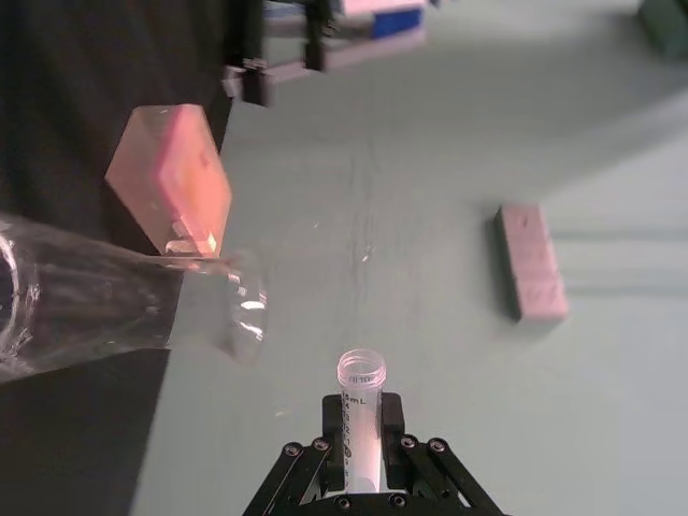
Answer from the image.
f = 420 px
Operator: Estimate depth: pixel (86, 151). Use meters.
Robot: I'd say 0.29 m.
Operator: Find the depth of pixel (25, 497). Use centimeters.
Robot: It's 25 cm away.
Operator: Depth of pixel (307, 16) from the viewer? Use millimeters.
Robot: The depth is 286 mm.
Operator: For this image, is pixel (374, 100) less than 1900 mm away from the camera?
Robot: Yep.
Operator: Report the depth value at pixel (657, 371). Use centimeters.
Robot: That's 75 cm.
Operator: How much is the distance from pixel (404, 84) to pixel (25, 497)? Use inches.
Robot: The distance is about 45 in.
